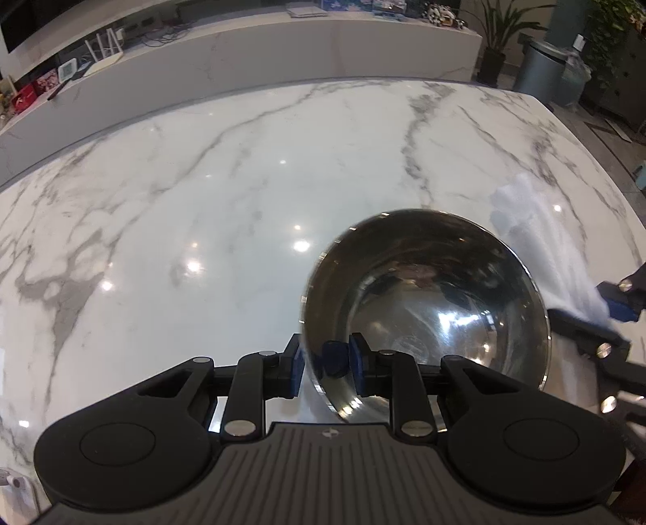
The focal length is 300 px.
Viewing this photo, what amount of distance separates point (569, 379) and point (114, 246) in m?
0.414

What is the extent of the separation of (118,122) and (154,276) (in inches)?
52.69

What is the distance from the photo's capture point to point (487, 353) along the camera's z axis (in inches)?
6.05

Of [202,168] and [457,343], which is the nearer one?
[457,343]

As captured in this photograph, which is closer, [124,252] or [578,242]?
[124,252]

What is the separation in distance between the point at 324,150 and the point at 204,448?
0.945ft

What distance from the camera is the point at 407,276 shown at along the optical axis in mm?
176

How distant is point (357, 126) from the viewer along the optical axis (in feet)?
1.040

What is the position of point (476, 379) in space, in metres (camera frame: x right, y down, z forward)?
(0.045, 0.033, 0.079)

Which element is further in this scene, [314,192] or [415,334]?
[314,192]

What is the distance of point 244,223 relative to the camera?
0.793 feet

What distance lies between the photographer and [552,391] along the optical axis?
17.2 centimetres

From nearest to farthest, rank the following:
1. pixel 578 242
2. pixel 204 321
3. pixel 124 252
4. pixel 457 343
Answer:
pixel 457 343, pixel 204 321, pixel 124 252, pixel 578 242

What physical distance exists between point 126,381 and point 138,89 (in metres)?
1.327

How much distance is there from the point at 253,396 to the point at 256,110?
0.355 metres

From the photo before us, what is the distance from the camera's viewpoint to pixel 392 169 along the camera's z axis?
11.04 inches

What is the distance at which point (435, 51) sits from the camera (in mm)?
1103

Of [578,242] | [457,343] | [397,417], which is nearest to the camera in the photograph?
[397,417]

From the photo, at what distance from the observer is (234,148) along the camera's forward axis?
293mm

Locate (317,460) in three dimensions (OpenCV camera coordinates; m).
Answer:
(-0.002, 0.037, 0.050)

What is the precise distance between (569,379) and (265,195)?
30.8cm

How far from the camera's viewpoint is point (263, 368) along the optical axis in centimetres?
9.5

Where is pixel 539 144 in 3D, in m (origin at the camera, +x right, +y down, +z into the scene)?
(0.312, -0.184, 0.338)
